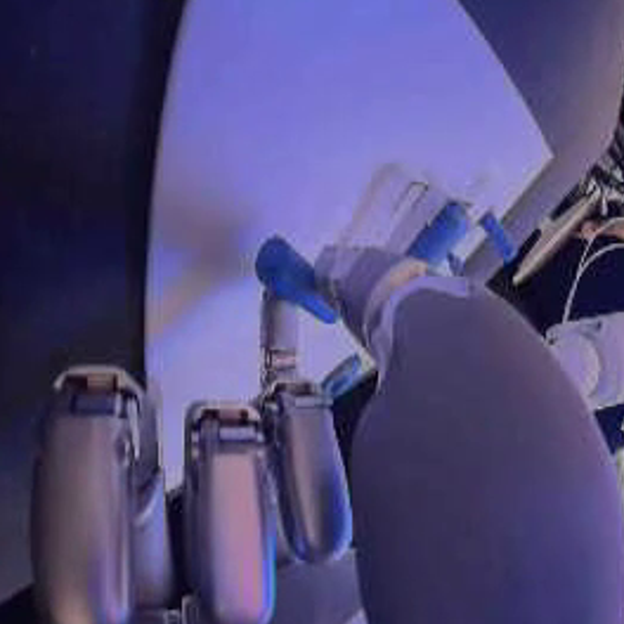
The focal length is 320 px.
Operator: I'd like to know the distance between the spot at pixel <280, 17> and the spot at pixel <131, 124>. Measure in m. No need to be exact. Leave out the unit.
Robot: 0.05
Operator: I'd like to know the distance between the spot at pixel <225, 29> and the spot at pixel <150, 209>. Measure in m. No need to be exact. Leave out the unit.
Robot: 0.05
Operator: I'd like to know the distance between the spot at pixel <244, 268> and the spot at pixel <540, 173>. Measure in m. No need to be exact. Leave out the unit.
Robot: 0.37
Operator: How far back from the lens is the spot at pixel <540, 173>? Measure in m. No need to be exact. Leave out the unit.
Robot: 0.32
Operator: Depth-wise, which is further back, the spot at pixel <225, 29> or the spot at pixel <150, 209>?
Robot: spot at pixel <150, 209>
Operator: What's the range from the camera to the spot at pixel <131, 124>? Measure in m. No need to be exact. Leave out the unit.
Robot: 0.08
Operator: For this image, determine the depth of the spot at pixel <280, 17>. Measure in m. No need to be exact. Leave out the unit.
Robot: 0.08
